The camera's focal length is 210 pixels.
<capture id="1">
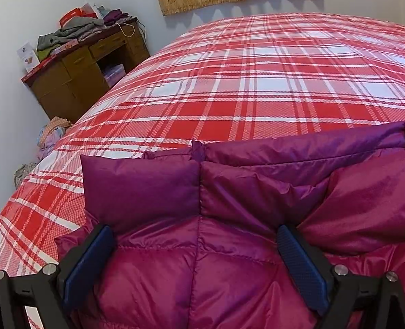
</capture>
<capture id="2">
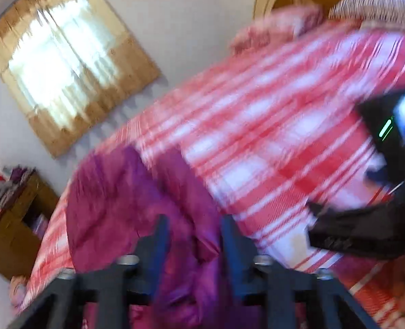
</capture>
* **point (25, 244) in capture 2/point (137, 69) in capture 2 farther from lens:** point (137, 69) in capture 2
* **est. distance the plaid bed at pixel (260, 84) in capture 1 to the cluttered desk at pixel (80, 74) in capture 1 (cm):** 147.0
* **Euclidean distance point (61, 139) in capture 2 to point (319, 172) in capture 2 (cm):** 238.5
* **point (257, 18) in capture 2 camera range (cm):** 148.4
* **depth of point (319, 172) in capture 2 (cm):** 25.5
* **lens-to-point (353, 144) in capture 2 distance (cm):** 24.9
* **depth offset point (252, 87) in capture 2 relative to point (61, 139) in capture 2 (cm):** -128.0
